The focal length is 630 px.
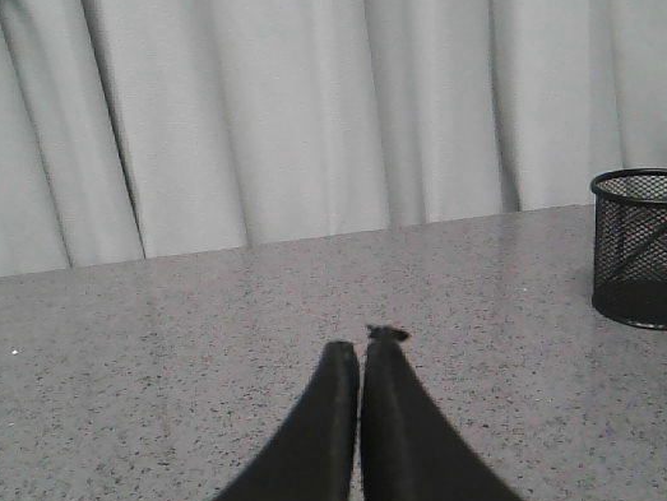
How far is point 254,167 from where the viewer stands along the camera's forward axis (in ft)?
2.235

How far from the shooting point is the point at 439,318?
491 millimetres

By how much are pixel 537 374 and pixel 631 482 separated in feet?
0.331

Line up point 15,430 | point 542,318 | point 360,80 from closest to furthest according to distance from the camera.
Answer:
point 15,430, point 542,318, point 360,80

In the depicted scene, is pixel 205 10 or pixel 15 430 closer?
pixel 15 430

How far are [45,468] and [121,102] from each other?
353mm

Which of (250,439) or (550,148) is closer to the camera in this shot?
(250,439)

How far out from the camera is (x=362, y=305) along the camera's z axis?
0.524m

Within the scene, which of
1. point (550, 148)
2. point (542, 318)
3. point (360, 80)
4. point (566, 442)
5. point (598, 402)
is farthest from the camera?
point (550, 148)

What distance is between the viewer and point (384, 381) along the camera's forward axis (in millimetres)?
96

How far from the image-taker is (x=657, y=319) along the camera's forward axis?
1.454ft

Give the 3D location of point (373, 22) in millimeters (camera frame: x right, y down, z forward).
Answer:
(41, -238, 642)

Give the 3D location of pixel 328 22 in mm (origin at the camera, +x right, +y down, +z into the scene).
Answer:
(-5, -221, 599)

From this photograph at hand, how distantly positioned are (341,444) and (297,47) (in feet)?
1.947

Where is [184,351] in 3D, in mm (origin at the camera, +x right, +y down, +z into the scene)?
(-110, 74, 481)

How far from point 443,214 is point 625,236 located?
0.283m

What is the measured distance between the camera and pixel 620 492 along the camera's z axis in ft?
1.015

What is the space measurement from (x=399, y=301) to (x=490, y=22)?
0.344 meters

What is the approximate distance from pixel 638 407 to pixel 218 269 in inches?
15.48

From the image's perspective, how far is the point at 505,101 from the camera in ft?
2.281

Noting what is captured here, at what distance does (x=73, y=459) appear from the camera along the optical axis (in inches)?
14.81

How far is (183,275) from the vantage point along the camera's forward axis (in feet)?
2.015

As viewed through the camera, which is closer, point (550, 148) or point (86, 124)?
point (86, 124)
